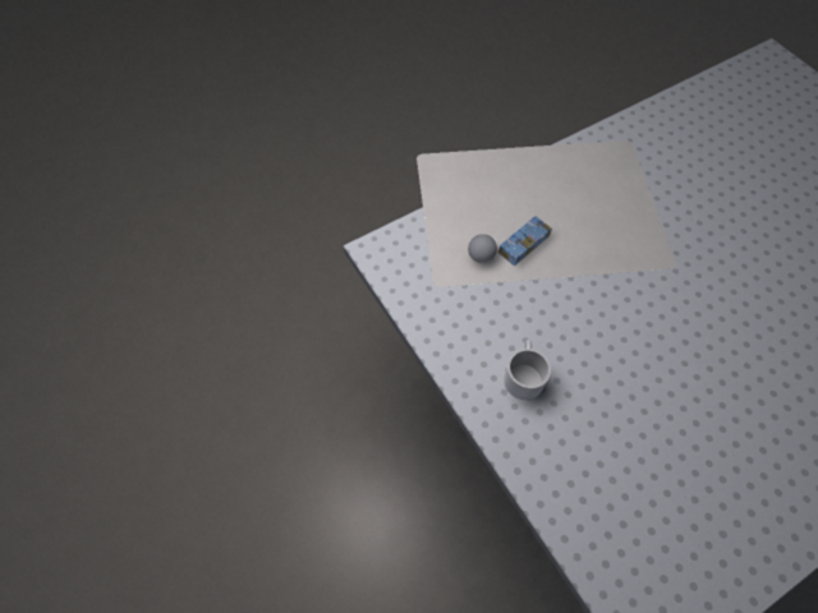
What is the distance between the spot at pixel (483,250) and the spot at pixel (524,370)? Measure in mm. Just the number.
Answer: 242
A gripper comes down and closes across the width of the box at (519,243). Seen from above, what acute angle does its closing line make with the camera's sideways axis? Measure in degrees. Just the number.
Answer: 46
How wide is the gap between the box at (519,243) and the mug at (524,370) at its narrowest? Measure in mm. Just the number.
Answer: 180
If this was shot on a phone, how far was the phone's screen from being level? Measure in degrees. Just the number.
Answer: 29
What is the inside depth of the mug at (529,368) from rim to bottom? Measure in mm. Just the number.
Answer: 56
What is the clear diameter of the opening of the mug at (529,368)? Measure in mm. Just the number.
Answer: 66
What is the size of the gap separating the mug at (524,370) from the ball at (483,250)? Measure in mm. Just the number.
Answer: 186
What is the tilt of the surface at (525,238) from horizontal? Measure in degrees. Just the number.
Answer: 1
